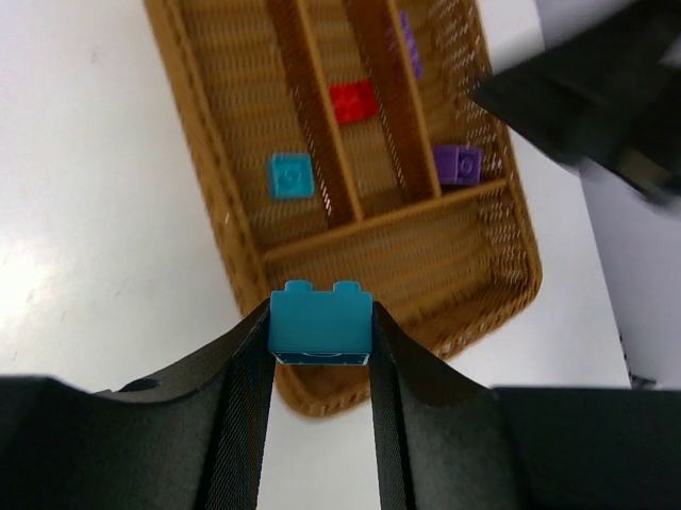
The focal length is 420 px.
Operator: how far between point (x=316, y=268) and the teal-blue lego @ (x=319, y=321)
Report lengths in centimeters. No need to be exact. Spell it out.
Robot: twenty-three centimetres
Operator: What's the depth to the teal-blue lego @ (x=319, y=321) in centimeters? No need to be exact. Spell it out.
Robot: thirteen centimetres
Operator: Camera distance of point (x=402, y=368) in centimeters? No need to be exact. Spell it out.
Robot: nine centimetres
Operator: Camera distance of point (x=351, y=50) in centimeters? No need to be exact. Spell it out.
Robot: thirty-eight centimetres
Operator: Given 6.2 centimetres, is point (x=659, y=33) nearer the camera than that? (Y/N)
Robot: N
